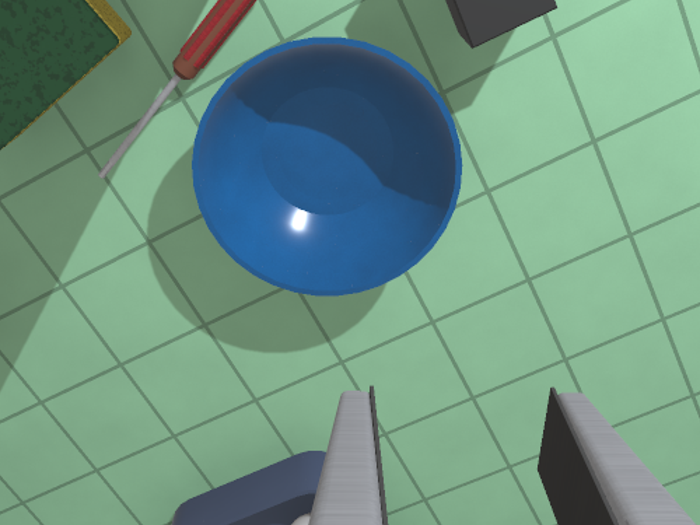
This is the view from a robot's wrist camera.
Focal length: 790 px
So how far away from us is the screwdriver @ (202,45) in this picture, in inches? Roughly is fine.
15 inches from the camera.
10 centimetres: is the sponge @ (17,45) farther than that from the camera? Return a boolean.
true
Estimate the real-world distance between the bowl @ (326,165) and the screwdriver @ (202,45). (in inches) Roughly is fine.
My estimate is 3 inches.
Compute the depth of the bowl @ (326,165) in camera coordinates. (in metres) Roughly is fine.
About 0.41 metres.
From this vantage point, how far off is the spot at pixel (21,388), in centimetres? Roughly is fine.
Estimated at 47 centimetres.
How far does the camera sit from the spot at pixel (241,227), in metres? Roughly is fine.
Roughly 0.40 metres.
